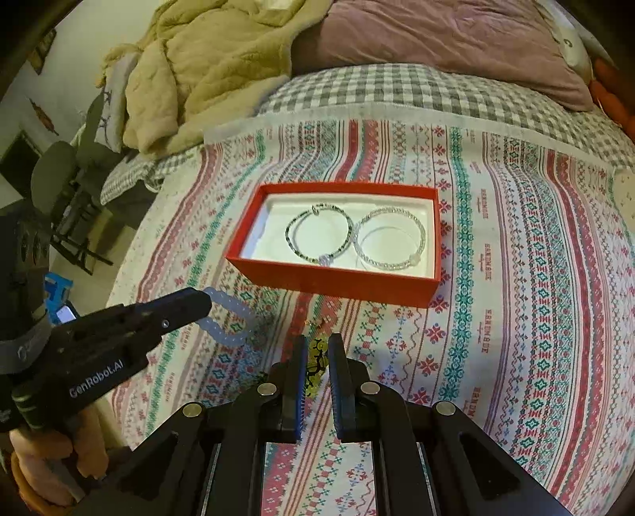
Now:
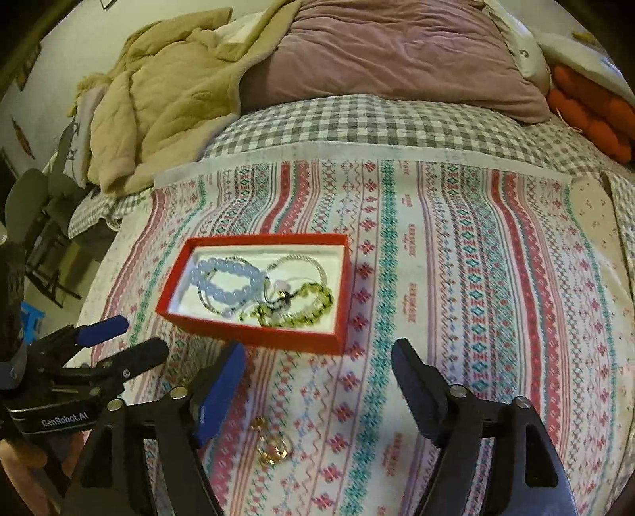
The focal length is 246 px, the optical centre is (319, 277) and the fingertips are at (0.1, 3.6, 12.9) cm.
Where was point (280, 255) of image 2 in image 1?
[367, 205]
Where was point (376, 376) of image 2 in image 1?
[460, 329]
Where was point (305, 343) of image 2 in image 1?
[396, 292]
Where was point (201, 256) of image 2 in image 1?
[275, 203]
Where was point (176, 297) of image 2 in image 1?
[249, 244]
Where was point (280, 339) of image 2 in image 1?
[375, 287]
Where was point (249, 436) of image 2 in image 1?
[326, 394]
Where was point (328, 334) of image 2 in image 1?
[428, 279]
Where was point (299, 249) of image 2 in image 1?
[385, 200]
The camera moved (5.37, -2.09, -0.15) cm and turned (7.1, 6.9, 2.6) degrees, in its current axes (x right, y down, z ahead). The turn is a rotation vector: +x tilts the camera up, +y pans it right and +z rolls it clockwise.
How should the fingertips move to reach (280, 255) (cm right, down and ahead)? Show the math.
Match in image 1: (367, 205)
Lens distortion: small
With the camera's turn undone = (367, 205) rotated by (-7.1, -6.9, -2.6) degrees = (333, 237)
Parallax in x = 333 − 280 = 53 px
Pixels from centre = 333 − 319 = 14 px
Depth = (focal length × move right − pixels from centre × move ahead) / parallax = (246 × 5.37 − 14 × (-0.15)) / 53 = (1321.02 − (-2.1)) / 53 = 1323.12 / 53 = 25.0 cm
Right of the camera = (x − centre x) × depth / focal length = (280 − 319) × 25.0 / 246 = -4.0 cm
Down from the camera = (y − centre y) × depth / focal length = (255 − 277) × 25.0 / 246 = -2.2 cm
Offset = (right, down, depth) − fingertips = (-4.0, -2.2, 25.0) − (0.1, 3.6, 12.9) = (-4.1, -5.8, 12.1) cm
Would the fingertips close on that exact spot? no
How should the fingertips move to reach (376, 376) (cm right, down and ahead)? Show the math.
Match in image 1: (460, 329)
Lens distortion: too large to triangulate
Estimated depth ≈ 19.6 cm
Right of the camera ≈ 4.9 cm
Down from the camera ≈ 8.5 cm
Offset = (right, down, depth) − fingertips = (4.9, 8.5, 19.6) − (0.1, 3.6, 12.9) = (4.8, 4.9, 6.7) cm
Would the fingertips close on that exact spot? no
